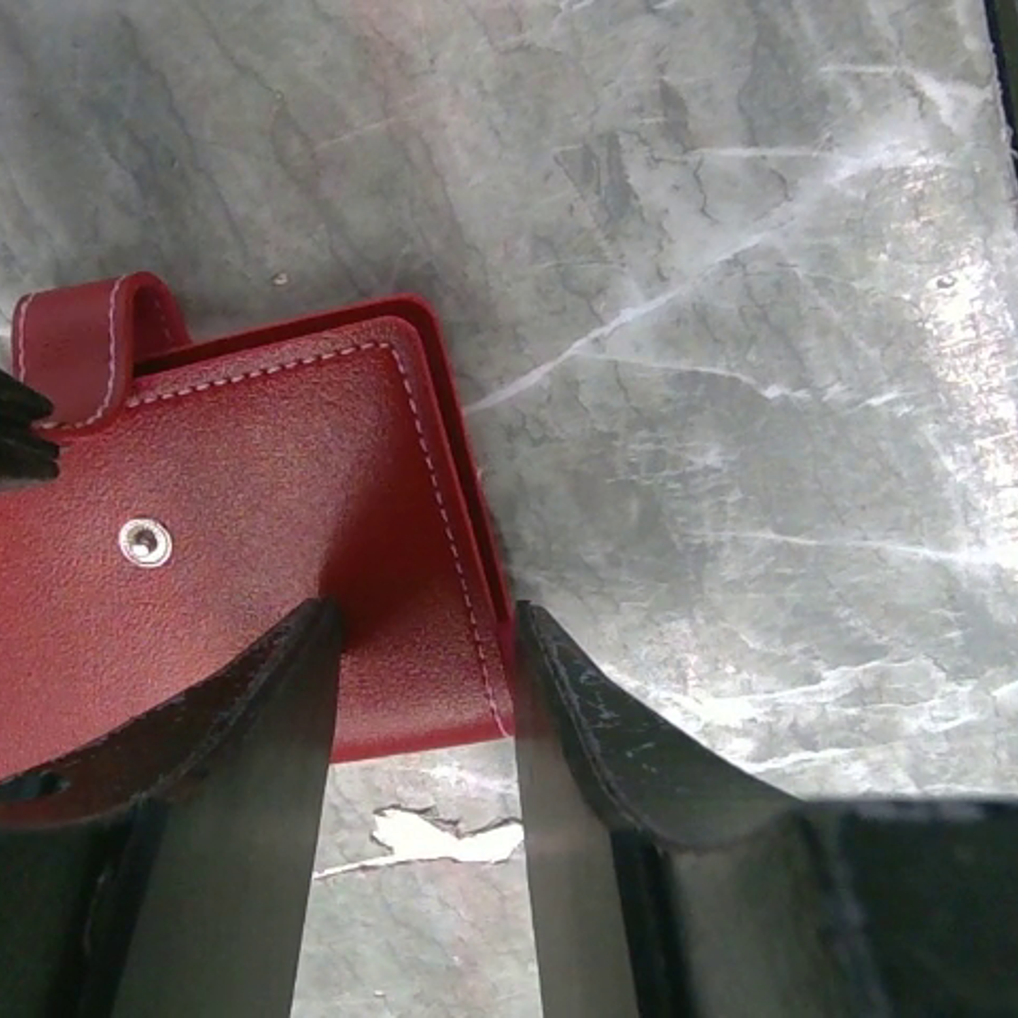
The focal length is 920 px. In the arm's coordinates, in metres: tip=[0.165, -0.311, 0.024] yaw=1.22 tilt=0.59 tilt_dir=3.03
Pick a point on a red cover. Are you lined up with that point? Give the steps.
Red cover: at (274, 444)
Going straight down, the gripper lands at: (424, 621)
Gap right in the image ≈ -0.023 m
Gap up in the image ≈ 0.029 m
Image right, in the arm's axes = (cos(yaw), sin(yaw)) = (cos(1.22), sin(1.22)) = (0.344, 0.939)
Image up, in the arm's axes = (-sin(yaw), cos(yaw)) = (-0.939, 0.344)
Move = gap right × image right + gap up × image up = -0.023 × (0.344, 0.939) + 0.029 × (-0.939, 0.344) = (-0.035, -0.012) m
Goal = tip + move = (0.165, -0.311) + (-0.035, -0.012) = (0.130, -0.323) m
Distance to move = √((-0.035)² + (-0.012)²) = 0.037 m
Lined up (within 0.02 m)? 0.037 ≥ 0.02, so no
